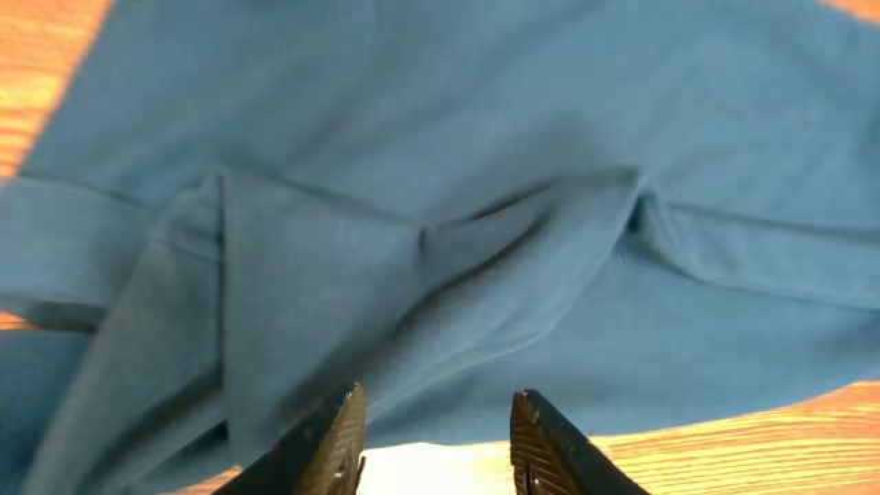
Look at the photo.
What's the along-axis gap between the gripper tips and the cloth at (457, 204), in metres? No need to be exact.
0.16 m
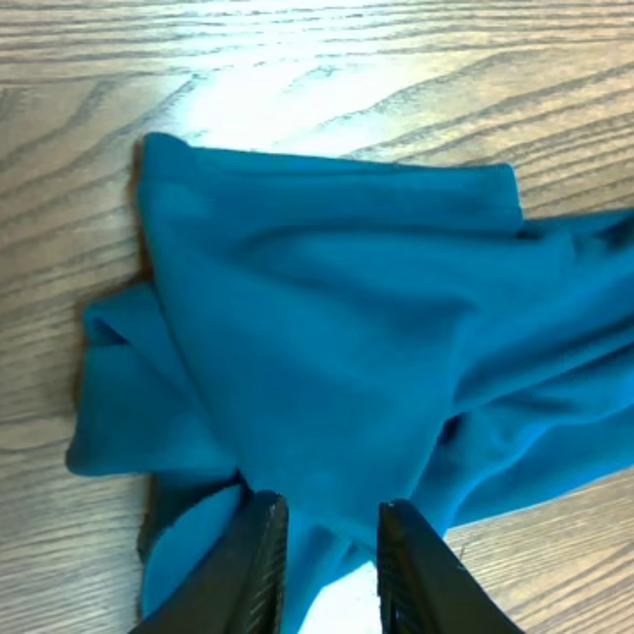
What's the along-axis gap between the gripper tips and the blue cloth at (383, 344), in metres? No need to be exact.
0.13 m
